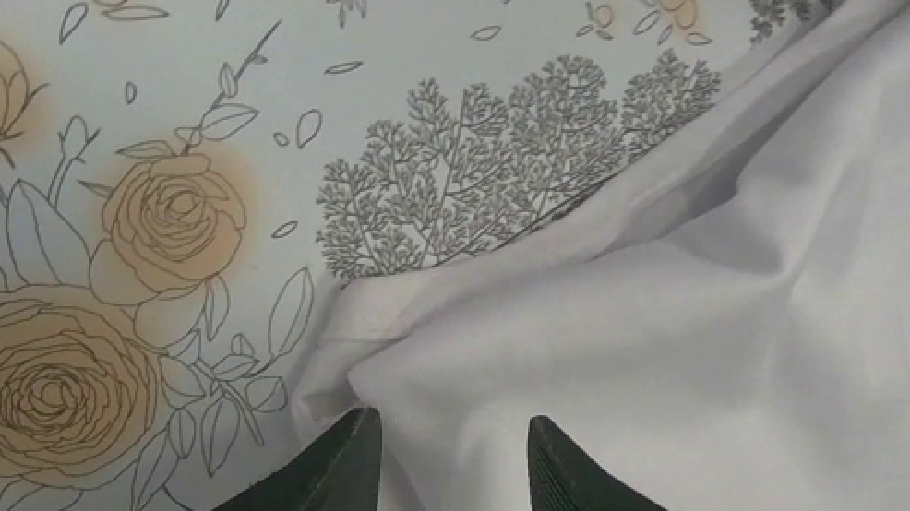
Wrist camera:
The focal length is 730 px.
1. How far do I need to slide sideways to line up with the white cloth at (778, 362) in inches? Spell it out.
Right four inches
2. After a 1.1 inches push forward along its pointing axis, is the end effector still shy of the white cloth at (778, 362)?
Yes
